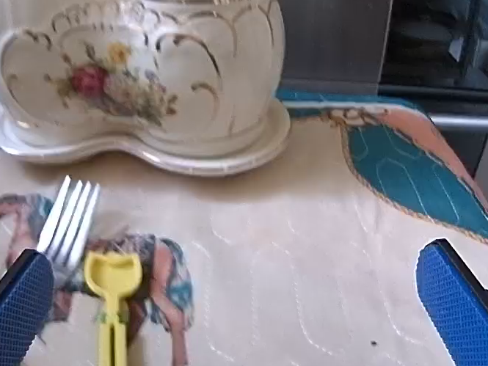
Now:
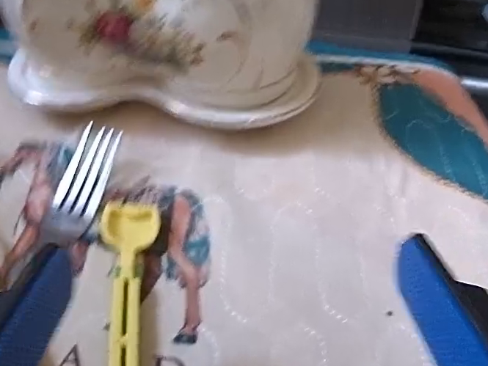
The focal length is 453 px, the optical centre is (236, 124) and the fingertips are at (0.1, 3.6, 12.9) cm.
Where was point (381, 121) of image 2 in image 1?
[352, 162]
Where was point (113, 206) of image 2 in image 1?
[95, 255]
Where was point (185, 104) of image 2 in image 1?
[161, 154]
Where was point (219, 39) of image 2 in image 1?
[192, 89]
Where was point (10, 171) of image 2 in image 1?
out of view
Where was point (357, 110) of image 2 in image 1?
[327, 153]
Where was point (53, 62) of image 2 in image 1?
[32, 115]
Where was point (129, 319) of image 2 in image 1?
[117, 362]
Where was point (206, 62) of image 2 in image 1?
[180, 112]
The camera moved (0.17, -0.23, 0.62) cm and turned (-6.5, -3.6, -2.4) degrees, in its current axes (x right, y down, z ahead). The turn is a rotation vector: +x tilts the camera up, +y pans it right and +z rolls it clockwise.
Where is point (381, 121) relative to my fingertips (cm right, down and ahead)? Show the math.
In image 1: (352, 162)
Lens distortion: small
With the camera's turn undone = (352, 162) rotated by (6.5, 3.6, 2.4) degrees = (382, 116)
Shift in y = 116 - 121 = -5 px, too small to triangulate
Depth by eye ~ 25.1 cm
Right of the camera ~ 8.3 cm
Down from the camera ~ -0.2 cm
Offset = (right, down, depth) - fingertips = (8.3, -0.2, 25.1) - (0.1, 3.6, 12.9) = (8.2, -3.8, 12.2) cm
Is that point where the fingertips would close? no
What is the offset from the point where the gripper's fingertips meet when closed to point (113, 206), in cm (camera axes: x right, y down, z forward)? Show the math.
In image 1: (95, 255)
Lens distortion: too large to triangulate
Depth by eye ~ 18.9 cm
Right of the camera ~ -5.3 cm
Down from the camera ~ 3.5 cm
Offset = (right, down, depth) - fingertips = (-5.3, 3.5, 18.9) - (0.1, 3.6, 12.9) = (-5.4, -0.1, 6.0) cm
Is that point where the fingertips would close? no
